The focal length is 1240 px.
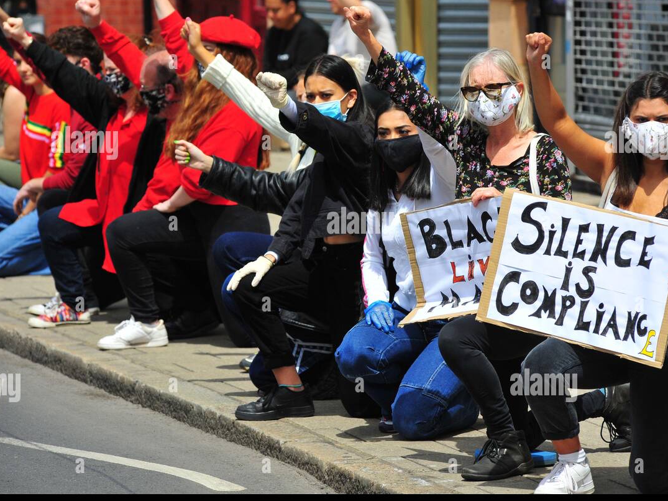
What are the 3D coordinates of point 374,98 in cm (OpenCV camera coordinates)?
(26, -99, 804)

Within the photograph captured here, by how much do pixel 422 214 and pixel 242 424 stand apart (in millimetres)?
1376

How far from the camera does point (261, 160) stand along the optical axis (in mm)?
7309

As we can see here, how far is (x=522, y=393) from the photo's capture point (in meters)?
5.10

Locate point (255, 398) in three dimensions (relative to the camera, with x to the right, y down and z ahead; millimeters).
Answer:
(-395, 745, 6262)

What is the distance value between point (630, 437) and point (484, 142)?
1390 millimetres

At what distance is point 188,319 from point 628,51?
5.70 metres

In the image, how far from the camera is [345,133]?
5.66 meters

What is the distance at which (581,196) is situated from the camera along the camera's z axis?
37.4ft

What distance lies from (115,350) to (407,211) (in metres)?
2.59

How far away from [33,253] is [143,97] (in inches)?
98.1

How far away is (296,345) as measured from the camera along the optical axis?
6.22 meters

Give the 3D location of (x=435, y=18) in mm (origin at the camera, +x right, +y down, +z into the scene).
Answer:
(1109, -2527, 13469)

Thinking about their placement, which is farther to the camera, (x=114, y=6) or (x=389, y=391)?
(x=114, y=6)

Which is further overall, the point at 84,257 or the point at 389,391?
the point at 84,257

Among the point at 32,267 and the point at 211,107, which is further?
the point at 32,267

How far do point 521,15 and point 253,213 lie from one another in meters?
5.87

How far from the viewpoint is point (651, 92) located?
448cm

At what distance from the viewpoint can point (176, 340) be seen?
301 inches

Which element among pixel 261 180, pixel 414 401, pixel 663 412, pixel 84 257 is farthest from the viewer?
pixel 84 257

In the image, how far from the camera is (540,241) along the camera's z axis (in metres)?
4.67

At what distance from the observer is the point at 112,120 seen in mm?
8014

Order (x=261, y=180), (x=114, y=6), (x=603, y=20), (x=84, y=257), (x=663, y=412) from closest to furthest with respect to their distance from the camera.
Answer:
(x=663, y=412)
(x=261, y=180)
(x=84, y=257)
(x=603, y=20)
(x=114, y=6)
